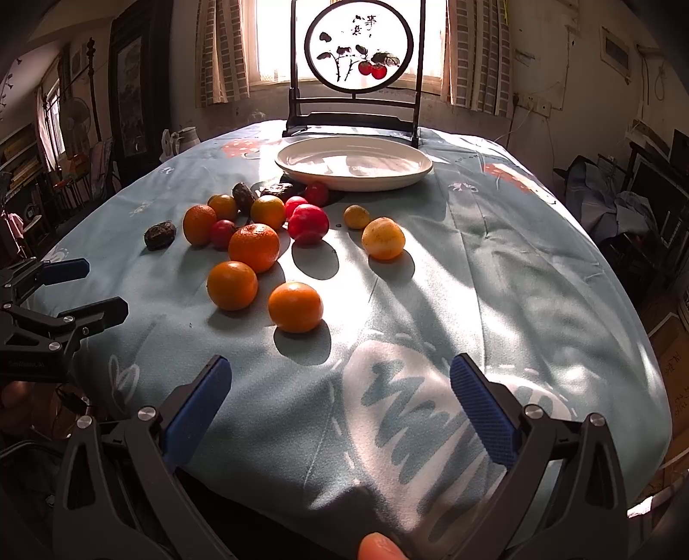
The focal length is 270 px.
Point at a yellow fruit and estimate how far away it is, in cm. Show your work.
Pixel: (383, 238)
Opposite edges: (373, 220), (393, 259)
Span in the image = sqrt((393 - 373)**2 + (259 - 220)**2) = 44 px
Physical span ~ 3.9 cm
Distance from the camera = focal length * physical span / span in the image = 270 * 3.9 / 44 = 23.9 cm
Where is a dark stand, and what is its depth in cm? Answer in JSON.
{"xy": [358, 78], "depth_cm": 54.7}
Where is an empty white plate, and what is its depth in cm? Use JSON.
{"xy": [354, 163], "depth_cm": 43.5}
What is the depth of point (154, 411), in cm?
6.1
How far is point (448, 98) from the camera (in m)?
0.897
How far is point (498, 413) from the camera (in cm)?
6.7
